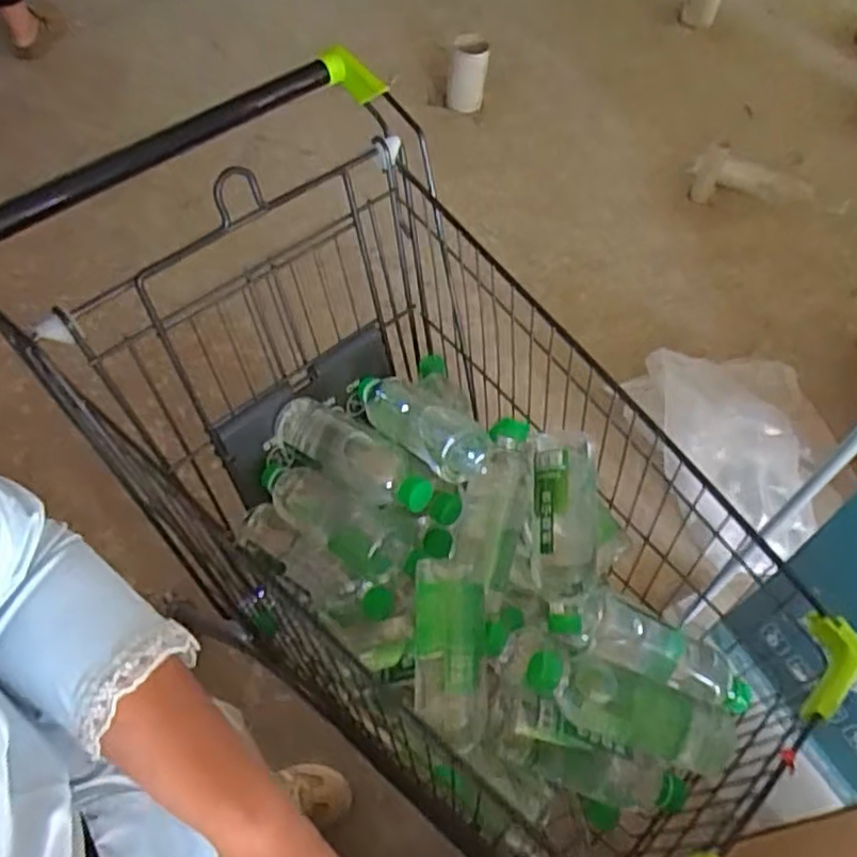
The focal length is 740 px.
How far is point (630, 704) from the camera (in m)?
0.648
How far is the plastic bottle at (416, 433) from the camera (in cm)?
80.0
